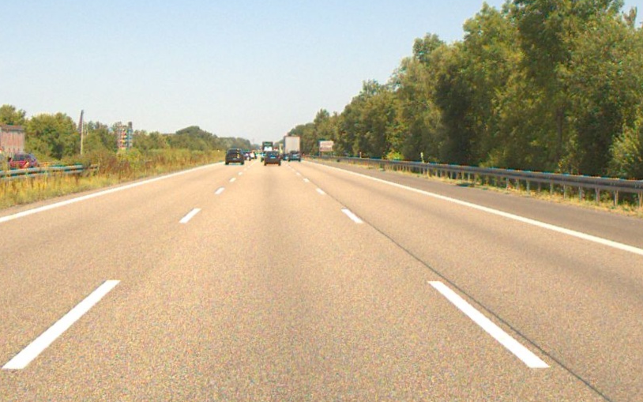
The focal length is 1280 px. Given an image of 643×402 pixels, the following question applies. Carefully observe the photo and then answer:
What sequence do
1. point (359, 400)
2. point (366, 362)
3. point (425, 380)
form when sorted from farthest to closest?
point (366, 362) → point (425, 380) → point (359, 400)

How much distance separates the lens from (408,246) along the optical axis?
786 inches

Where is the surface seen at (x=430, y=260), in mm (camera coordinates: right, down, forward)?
(1485, 773, 17573)

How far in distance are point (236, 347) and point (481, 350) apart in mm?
1876

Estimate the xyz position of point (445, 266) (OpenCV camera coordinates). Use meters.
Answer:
(1.62, 0.81, 16.78)

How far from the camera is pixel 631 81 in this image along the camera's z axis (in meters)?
41.9

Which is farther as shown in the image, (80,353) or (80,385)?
(80,353)

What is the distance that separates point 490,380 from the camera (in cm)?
854

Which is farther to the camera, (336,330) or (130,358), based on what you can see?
(336,330)

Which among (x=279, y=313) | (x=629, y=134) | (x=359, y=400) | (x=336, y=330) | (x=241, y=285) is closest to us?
(x=359, y=400)

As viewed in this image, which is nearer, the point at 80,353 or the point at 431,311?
the point at 80,353

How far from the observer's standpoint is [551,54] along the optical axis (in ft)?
175

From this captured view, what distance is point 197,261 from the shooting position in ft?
56.8

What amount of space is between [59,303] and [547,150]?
171 ft

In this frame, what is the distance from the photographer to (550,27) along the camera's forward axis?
167 ft

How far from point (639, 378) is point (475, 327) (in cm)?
243

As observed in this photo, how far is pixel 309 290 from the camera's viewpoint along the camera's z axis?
543 inches

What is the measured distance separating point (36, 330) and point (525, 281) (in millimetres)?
6329

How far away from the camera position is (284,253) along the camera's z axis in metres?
18.7

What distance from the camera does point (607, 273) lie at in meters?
15.9

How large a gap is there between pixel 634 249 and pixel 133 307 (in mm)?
9919

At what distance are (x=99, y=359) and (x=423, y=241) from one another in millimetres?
12242

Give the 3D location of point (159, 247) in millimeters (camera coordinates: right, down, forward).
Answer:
(-2486, 682, 19504)
